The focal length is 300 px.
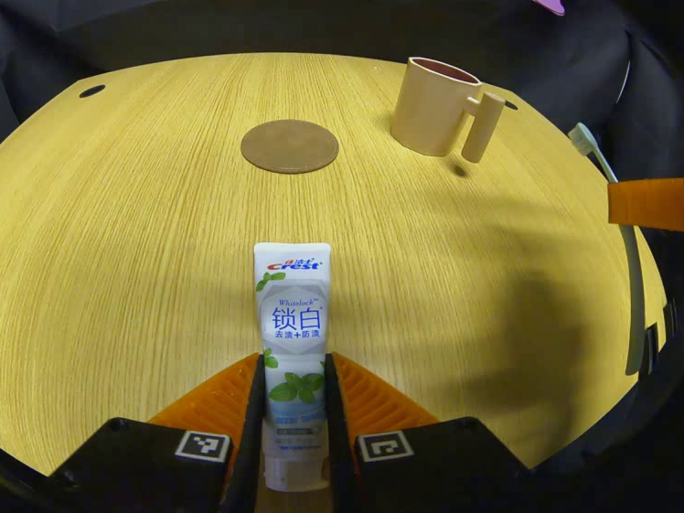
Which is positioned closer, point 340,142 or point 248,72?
point 340,142

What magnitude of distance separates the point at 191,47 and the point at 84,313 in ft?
1.910

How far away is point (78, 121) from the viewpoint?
0.235m

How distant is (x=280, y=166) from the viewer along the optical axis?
8.82 inches

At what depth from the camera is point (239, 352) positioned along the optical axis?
5.69 inches

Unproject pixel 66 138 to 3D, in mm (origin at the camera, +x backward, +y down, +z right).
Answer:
(-211, -167, -337)

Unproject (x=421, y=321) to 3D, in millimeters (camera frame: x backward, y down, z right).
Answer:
(-171, 45, 49)

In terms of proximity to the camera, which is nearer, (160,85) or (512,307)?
(512,307)

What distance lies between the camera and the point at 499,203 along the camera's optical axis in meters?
0.247

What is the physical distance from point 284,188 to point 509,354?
0.702 ft

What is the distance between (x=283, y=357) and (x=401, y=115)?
253 mm

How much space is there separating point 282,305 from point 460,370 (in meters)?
0.118

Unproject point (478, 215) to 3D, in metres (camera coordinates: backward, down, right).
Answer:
(-0.233, -0.039, 0.120)

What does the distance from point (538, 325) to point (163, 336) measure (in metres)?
0.257

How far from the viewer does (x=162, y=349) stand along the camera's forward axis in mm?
134

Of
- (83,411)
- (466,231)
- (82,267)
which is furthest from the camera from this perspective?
(466,231)

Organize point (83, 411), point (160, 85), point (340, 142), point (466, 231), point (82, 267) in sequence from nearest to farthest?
point (83, 411)
point (82, 267)
point (466, 231)
point (340, 142)
point (160, 85)

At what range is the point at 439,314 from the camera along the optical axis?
0.577 feet

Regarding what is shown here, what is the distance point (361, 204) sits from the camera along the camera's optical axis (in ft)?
0.712

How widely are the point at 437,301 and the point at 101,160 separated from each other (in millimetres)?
330

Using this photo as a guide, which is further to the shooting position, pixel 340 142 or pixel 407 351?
pixel 340 142

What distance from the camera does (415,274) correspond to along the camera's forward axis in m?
0.189

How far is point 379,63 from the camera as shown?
0.459 meters
